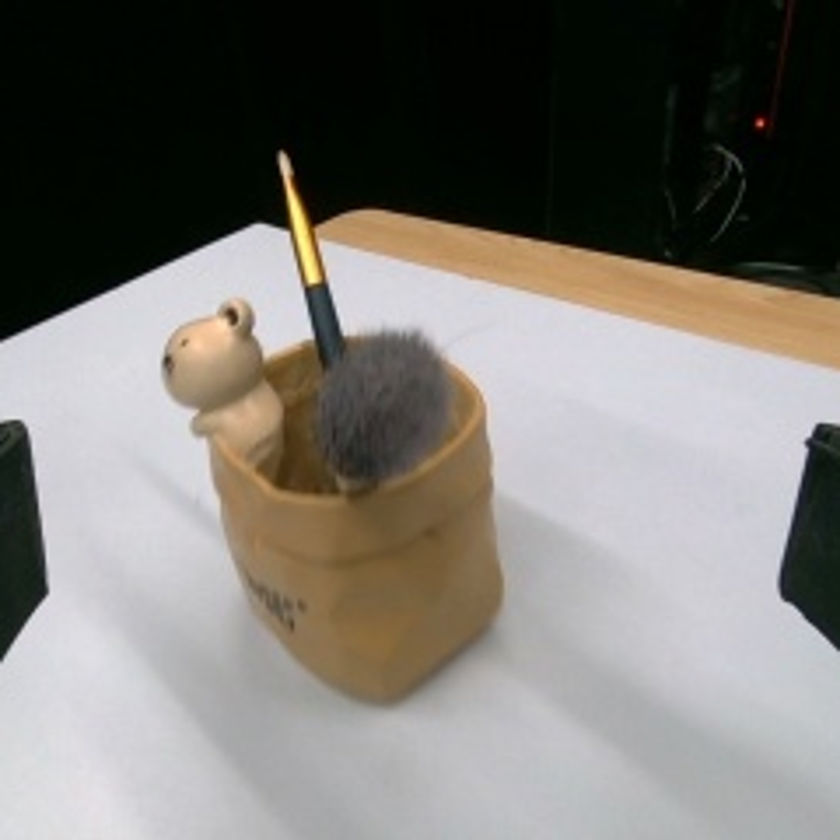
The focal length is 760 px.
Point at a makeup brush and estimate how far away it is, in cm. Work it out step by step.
Position in the image: (386, 386)
Edges: (315, 434), (446, 376)
Apparent span = √((446 − 315)² + (434 − 376)²) = 143 px
Physical span ≈ 2.3 cm
Depth = focal length × physical span / apparent span = 760 × 2.3 / 143 = 12.2 cm
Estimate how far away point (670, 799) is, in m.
0.177
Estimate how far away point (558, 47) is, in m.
1.249
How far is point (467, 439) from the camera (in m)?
0.179
